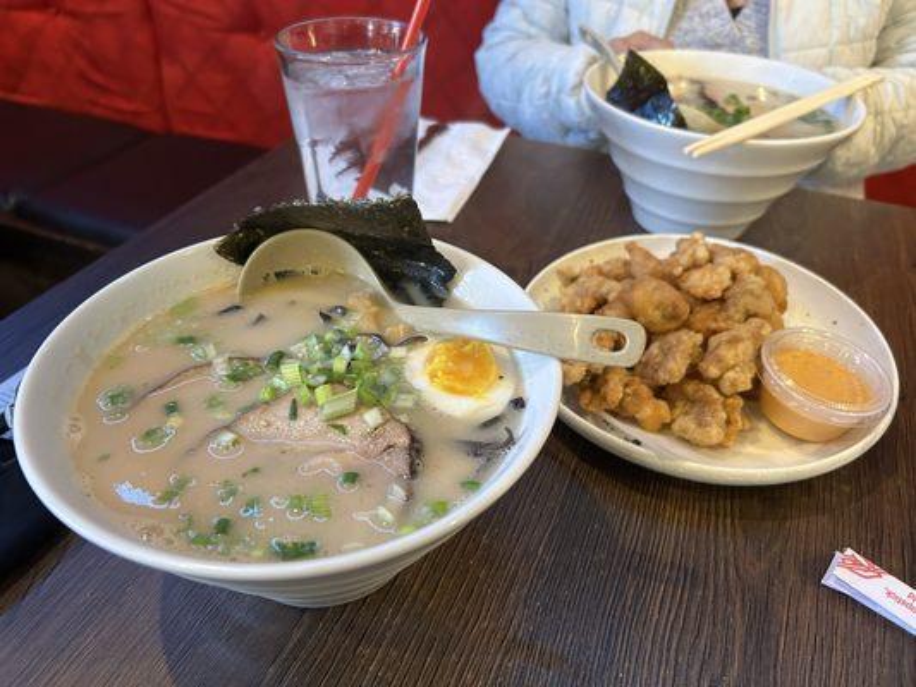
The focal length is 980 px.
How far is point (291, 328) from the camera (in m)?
0.467
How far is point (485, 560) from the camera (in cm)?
42.6
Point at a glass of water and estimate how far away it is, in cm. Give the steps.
Position in the image: (351, 102)
Edges: (341, 18), (370, 196)
Apparent size = √((370 - 341)² + (196 - 18)²) = 180 px
True size ≈ 11.4 cm
Distance = focal length · true size / apparent size = 980 · 11.4 / 180 = 62.1 cm
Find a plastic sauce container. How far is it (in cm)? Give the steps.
Position in the image: (820, 385)
Edges: (762, 366), (889, 404)
Apparent size = √((889 - 762)² + (404 - 366)²) = 133 px
True size ≈ 6.7 cm
Distance = focal length · true size / apparent size = 980 · 6.7 / 133 = 49.4 cm
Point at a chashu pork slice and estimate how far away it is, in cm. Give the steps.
Position in the image: (334, 435)
Edges: (238, 418), (420, 452)
Apparent size = √((420 - 238)² + (452 - 418)²) = 185 px
True size ≈ 7.7 cm
Distance = focal length · true size / apparent size = 980 · 7.7 / 185 = 40.8 cm
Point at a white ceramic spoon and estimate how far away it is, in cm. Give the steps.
Position in the image: (444, 318)
Edges: (255, 253), (640, 356)
Apparent size = √((640 - 255)² + (356 - 253)²) = 399 px
True size ≈ 17.5 cm
Distance = focal length · true size / apparent size = 980 · 17.5 / 399 = 43.0 cm
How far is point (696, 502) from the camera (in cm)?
45.6
